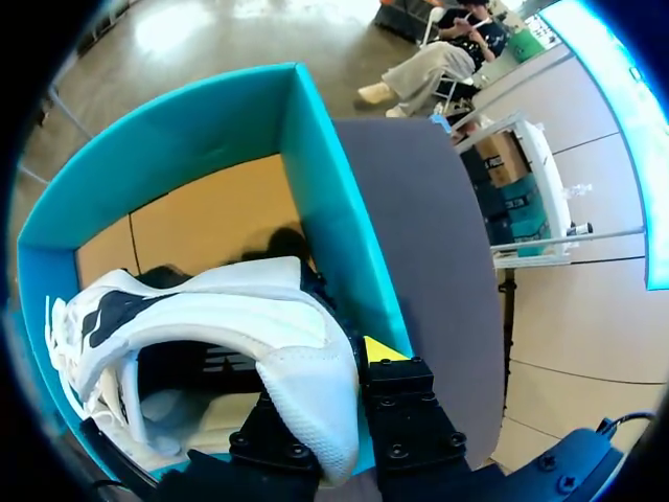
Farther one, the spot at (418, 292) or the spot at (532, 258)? The spot at (532, 258).
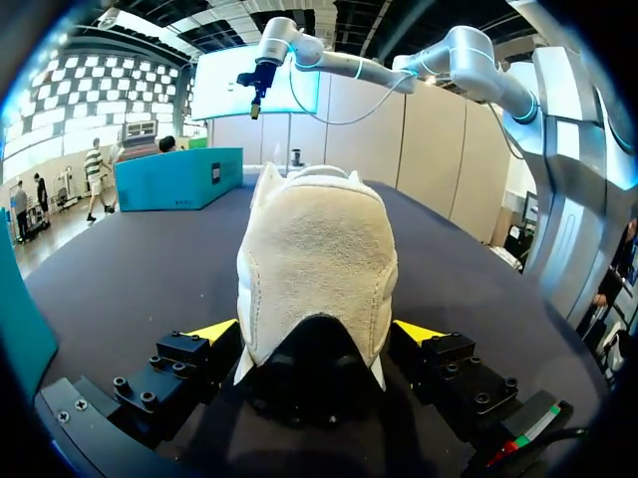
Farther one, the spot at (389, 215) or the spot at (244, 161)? The spot at (244, 161).
